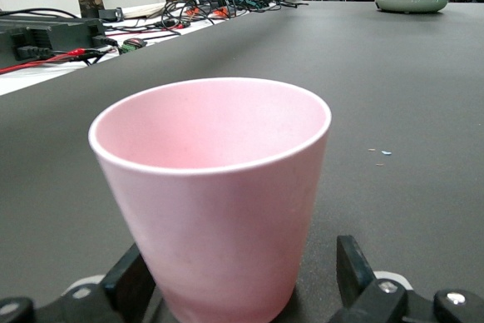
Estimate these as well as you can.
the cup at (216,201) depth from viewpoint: 0.08 metres.
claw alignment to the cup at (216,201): Left: 0.00 metres, up: 0.05 metres.
